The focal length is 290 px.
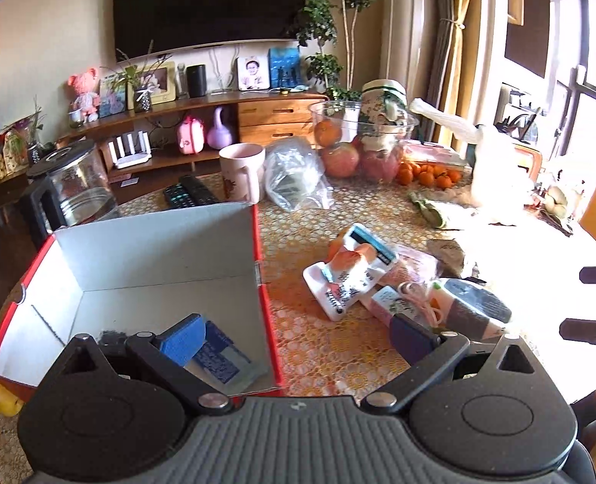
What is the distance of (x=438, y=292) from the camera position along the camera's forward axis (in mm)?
275

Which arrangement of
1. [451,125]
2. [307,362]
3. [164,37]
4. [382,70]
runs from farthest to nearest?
[382,70] > [164,37] > [451,125] > [307,362]

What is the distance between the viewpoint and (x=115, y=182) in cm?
160.7

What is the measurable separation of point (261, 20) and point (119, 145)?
116.3cm

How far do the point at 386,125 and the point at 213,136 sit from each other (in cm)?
128.3

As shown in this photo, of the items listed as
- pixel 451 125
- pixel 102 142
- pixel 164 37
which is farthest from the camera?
pixel 102 142

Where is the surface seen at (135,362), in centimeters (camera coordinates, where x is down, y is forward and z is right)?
(3.8, 7.5, -5.2)

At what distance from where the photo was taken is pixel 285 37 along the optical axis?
4.709 feet

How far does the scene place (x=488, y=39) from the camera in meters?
1.066

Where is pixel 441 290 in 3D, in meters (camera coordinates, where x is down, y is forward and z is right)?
(0.050, 0.273, 0.152)

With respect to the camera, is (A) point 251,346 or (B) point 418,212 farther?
(B) point 418,212

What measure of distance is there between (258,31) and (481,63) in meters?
1.351

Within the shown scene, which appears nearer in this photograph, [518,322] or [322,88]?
[518,322]

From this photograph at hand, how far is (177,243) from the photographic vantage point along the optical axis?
0.319m

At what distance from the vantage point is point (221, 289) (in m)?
0.349

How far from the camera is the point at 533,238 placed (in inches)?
18.03

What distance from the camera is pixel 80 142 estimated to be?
33.6 centimetres

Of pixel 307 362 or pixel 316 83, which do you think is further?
pixel 316 83

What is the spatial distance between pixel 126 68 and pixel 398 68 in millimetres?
1650

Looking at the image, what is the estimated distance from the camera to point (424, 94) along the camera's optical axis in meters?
1.474

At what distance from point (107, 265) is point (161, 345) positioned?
0.296 m

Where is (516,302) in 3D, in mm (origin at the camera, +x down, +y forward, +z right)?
(89, 328, 326)

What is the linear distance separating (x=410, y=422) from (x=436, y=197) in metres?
0.584
